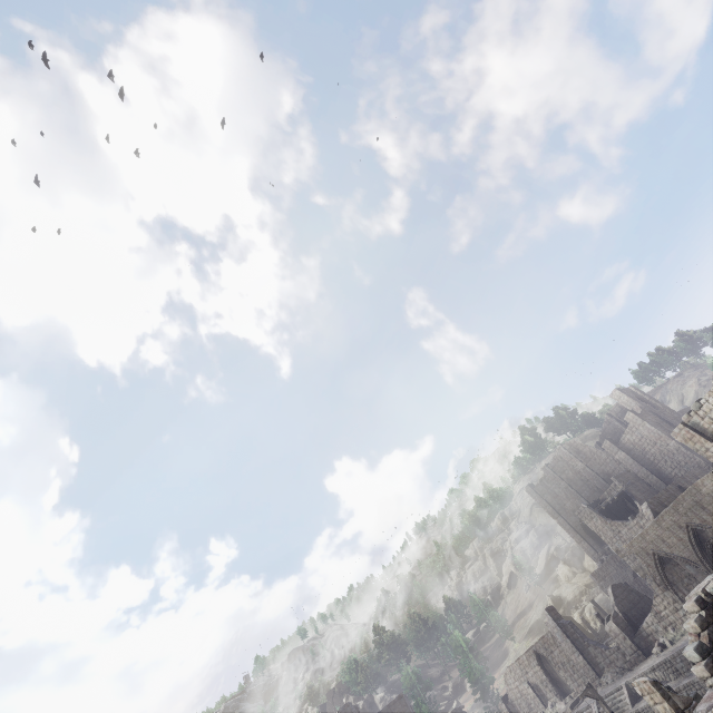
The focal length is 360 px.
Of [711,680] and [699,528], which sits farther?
[699,528]

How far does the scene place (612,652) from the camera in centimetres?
3111

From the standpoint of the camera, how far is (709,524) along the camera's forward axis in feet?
80.7

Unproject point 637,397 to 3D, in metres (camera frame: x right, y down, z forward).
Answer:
(40.61, 5.87, 51.47)

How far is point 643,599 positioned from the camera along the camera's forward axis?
3391 centimetres

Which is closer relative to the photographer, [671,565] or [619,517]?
[671,565]

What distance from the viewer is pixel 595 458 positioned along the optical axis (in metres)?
49.7

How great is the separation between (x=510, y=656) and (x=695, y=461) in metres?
60.8

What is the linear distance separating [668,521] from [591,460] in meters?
25.4

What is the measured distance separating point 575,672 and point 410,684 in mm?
48157

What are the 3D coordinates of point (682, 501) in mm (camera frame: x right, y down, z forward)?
(23509, 10488, 25719)

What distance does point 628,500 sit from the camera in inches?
1829

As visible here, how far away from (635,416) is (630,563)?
1722cm

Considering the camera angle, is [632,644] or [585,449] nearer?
[632,644]

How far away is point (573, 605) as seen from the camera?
67.4m

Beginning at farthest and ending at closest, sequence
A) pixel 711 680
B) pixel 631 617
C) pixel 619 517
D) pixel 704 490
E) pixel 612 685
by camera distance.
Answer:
pixel 619 517 > pixel 631 617 > pixel 612 685 > pixel 704 490 > pixel 711 680

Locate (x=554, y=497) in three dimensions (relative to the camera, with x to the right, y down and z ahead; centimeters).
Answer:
(3037, 2164, 5475)

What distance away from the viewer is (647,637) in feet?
94.9

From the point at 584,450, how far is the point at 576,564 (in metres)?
34.8

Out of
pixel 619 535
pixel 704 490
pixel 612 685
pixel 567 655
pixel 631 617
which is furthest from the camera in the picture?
pixel 619 535

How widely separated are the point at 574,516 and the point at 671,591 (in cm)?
2665

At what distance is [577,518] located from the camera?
171 feet

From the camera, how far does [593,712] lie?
28688 mm
